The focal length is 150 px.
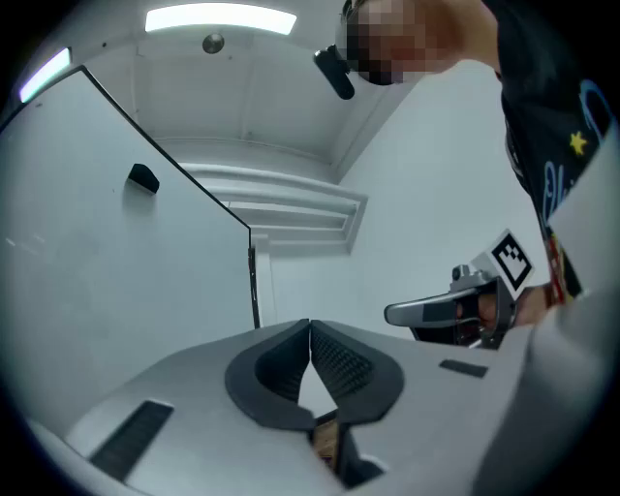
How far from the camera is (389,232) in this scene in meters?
1.210

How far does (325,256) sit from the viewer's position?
1596mm

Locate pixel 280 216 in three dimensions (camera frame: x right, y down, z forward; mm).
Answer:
(-309, -331, 1494)

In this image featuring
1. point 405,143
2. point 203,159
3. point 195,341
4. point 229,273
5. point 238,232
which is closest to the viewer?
point 195,341

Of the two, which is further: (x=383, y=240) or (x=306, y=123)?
(x=306, y=123)

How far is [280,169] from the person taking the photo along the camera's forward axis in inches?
70.76

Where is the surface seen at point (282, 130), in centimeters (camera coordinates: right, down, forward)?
(-39.7, -169.9, 175.0)

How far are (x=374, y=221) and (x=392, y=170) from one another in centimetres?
51.7

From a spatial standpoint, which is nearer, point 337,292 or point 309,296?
point 309,296

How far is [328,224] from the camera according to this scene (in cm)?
179.9

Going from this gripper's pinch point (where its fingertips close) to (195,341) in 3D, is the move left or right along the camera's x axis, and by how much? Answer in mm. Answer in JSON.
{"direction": "left", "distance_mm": 416}

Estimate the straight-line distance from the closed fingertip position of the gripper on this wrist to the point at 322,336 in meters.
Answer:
0.023

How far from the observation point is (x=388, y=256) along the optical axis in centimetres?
121.6

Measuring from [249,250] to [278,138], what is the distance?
1879 mm

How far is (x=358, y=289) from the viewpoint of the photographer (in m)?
1.548

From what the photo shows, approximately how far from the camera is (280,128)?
1722mm

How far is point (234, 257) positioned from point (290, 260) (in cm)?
68.4

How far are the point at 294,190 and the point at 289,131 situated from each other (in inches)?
48.66

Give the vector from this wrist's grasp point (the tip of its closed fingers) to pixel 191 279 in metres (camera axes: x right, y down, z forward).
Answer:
(-0.458, 0.066, 0.349)

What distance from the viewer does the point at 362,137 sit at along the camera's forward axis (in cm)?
150.7

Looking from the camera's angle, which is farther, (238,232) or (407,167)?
(407,167)

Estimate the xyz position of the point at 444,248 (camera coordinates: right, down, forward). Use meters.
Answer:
(0.897, 0.003, 0.774)

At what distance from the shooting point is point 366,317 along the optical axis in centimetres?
139.2

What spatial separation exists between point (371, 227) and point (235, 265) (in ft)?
4.176

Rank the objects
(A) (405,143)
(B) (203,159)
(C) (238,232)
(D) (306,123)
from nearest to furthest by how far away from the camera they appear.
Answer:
(C) (238,232)
(A) (405,143)
(B) (203,159)
(D) (306,123)

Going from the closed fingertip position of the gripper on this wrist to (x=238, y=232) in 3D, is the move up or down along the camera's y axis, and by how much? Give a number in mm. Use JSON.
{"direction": "up", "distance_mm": 155}

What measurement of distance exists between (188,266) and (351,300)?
4.804 ft
